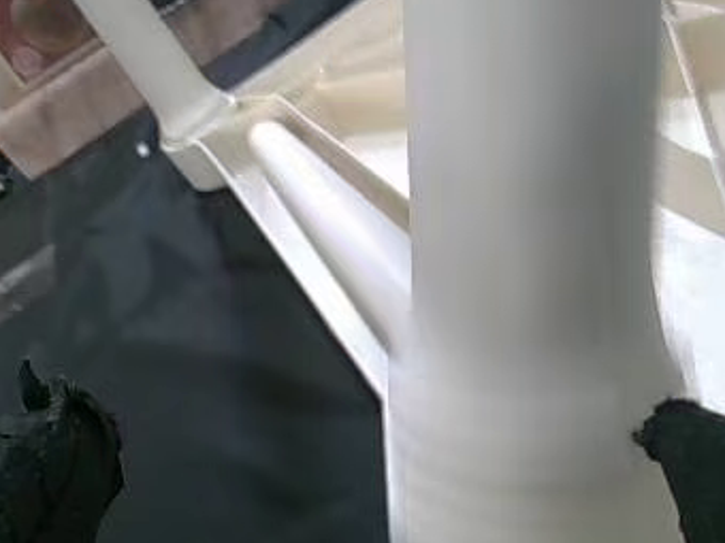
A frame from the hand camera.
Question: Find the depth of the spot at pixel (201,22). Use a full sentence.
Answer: From the viewpoint of this photo, the spot at pixel (201,22) is 1041 millimeters away.

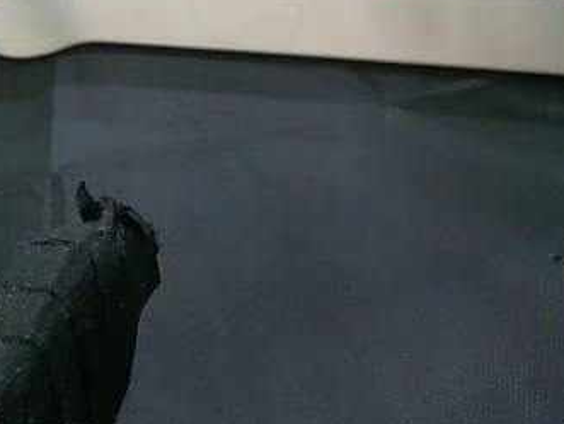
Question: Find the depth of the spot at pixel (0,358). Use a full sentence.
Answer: From the viewpoint of this photo, the spot at pixel (0,358) is 69 millimeters away.

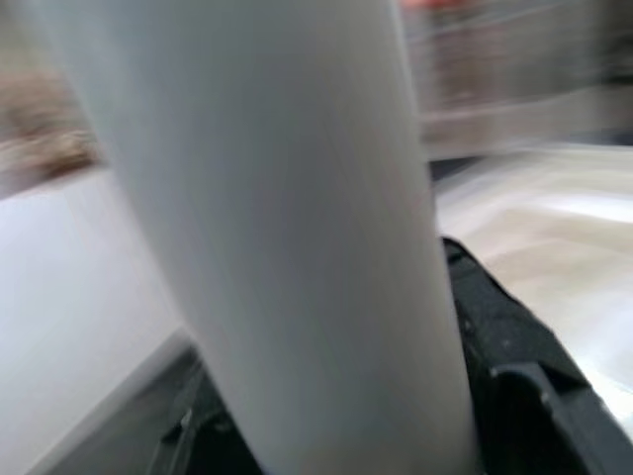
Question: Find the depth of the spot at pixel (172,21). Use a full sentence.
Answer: From the viewpoint of this photo, the spot at pixel (172,21) is 44 millimeters away.

